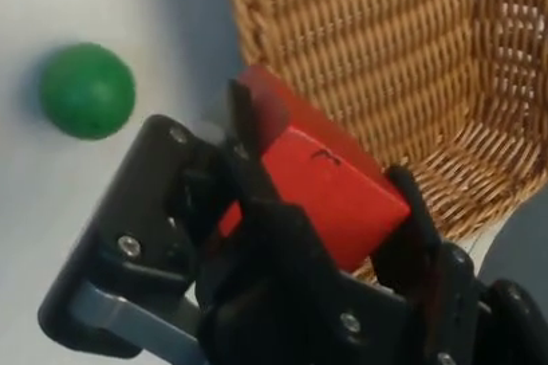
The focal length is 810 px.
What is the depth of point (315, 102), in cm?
44.8
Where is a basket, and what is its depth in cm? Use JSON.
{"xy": [436, 44], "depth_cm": 46.6}
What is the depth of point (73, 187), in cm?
42.9
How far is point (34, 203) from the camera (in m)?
0.425
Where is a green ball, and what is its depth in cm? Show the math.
Location: (87, 90)
Endpoints: (52, 57), (121, 126)
Apparent size = sqrt((121 - 52)^2 + (126 - 57)^2) = 98 px
Actual size: about 4.3 cm
Distance from the camera = focal length * actual size / apparent size = 810 * 4.3 / 98 = 35.5 cm
